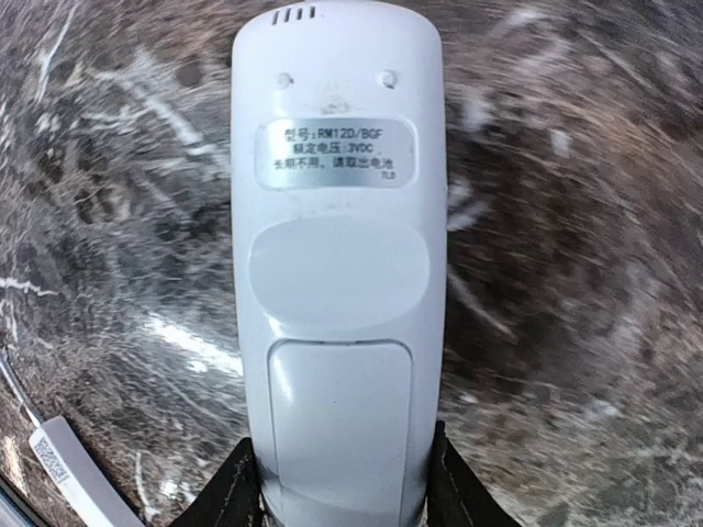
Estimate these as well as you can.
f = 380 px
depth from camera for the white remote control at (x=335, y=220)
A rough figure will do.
Somewhere near 6 centimetres.
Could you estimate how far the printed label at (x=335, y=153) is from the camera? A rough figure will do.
6 centimetres from the camera.
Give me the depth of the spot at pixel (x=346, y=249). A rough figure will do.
7 centimetres or so.
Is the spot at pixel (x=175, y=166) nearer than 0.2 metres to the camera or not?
Yes
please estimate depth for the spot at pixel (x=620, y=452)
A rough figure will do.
It's 11 centimetres away.
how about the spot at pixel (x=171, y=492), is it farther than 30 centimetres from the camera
No
